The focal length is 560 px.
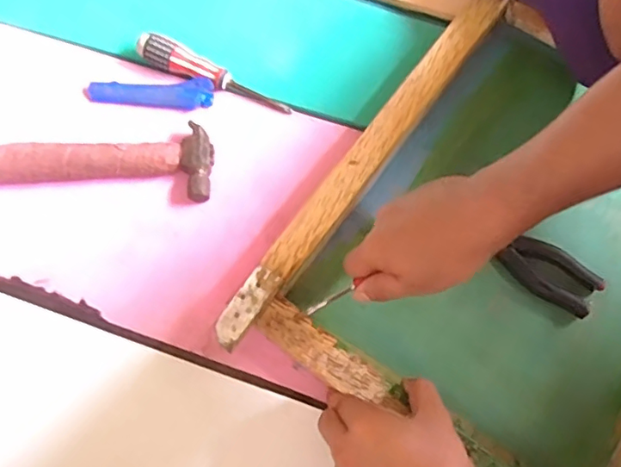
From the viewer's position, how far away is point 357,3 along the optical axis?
0.63m

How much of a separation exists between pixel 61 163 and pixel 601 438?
1.821 ft

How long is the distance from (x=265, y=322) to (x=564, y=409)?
0.28 m

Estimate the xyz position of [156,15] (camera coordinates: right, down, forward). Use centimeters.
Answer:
(-17.3, -24.3, 62.4)

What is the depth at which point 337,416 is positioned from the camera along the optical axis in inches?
17.09

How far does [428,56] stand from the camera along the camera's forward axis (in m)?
0.58

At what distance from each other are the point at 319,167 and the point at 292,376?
20.6 centimetres

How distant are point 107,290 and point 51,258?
67mm

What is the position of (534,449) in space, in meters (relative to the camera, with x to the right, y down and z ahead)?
(0.195, 0.187, 0.484)

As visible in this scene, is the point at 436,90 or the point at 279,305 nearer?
the point at 279,305

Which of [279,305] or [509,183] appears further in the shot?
[279,305]

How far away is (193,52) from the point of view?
589mm

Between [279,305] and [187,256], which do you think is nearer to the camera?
[279,305]

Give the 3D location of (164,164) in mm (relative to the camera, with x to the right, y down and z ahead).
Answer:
(-143, -68, 548)

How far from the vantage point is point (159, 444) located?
498 millimetres

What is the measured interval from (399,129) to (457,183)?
155 mm

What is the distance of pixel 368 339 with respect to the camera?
1.712 feet

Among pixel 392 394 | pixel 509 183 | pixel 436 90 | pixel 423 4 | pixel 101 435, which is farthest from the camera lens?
pixel 423 4

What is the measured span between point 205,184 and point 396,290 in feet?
0.73

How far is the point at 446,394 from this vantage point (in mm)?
508

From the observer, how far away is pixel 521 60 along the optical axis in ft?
2.07

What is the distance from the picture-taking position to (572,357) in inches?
19.93

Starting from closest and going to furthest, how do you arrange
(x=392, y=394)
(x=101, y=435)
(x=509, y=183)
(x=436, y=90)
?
(x=509, y=183) → (x=392, y=394) → (x=101, y=435) → (x=436, y=90)
